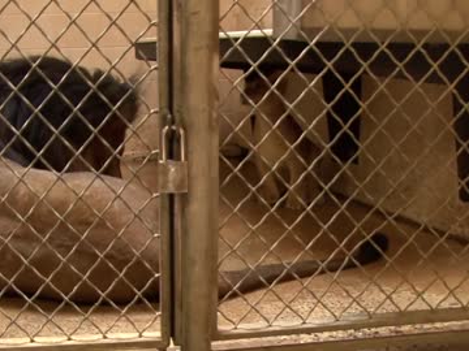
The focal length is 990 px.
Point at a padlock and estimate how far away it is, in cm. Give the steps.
Position in the image: (172, 167)
Edges: (171, 126), (173, 193)
Apparent span = sqrt((173 - 171)^2 + (193 - 126)^2) = 67 px
Physical span: about 9.5 cm
Distance from the camera = focal length * physical span / apparent span = 990 * 9.5 / 67 = 140.4 cm
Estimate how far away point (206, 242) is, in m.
1.44
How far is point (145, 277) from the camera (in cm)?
168.8
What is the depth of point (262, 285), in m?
1.76
